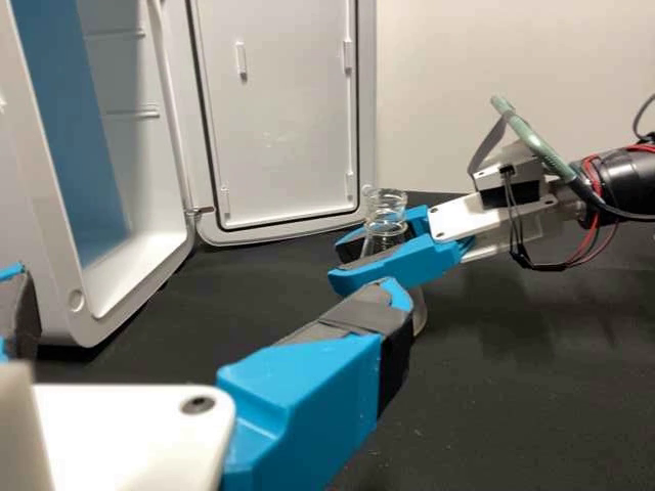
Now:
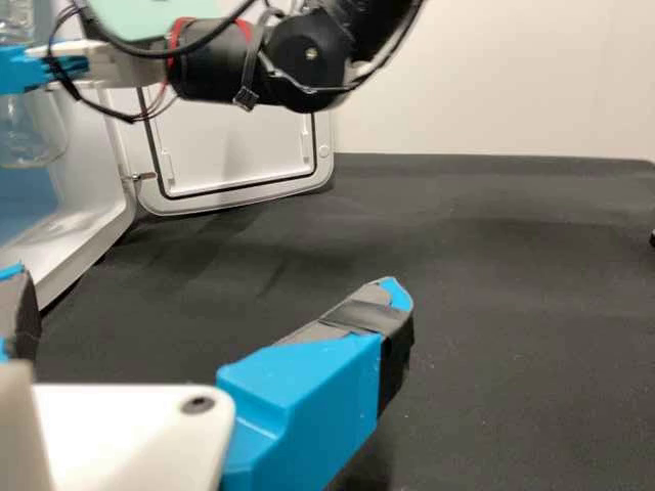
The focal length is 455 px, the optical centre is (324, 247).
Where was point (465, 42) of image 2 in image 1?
[503, 91]
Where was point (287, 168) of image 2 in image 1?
[331, 205]
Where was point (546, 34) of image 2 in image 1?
[583, 85]
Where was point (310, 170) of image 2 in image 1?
[353, 207]
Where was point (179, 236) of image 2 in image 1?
[233, 265]
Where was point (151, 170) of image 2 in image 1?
[211, 204]
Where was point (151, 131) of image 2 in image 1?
[214, 170]
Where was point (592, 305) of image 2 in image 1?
[623, 348]
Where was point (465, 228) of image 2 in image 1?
[501, 268]
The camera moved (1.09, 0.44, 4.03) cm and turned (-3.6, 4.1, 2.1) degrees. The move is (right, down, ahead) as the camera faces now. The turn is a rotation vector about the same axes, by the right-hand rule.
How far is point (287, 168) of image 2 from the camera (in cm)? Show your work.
Match in image 1: (331, 205)
Lens distortion: small
Without the rotation = (331, 205) rotated by (3.6, -4.1, -2.1) degrees = (296, 176)
Parallax in x = 296 − 287 = 9 px, too small to triangulate
Depth ≈ 62.4 cm
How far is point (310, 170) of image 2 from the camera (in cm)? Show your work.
Match in image 1: (353, 207)
Lens distortion: small
Without the rotation = (353, 207) rotated by (3.6, -4.1, -2.1) degrees = (318, 178)
Parallax in x = 318 − 310 = 8 px, too small to triangulate
Depth ≈ 63.3 cm
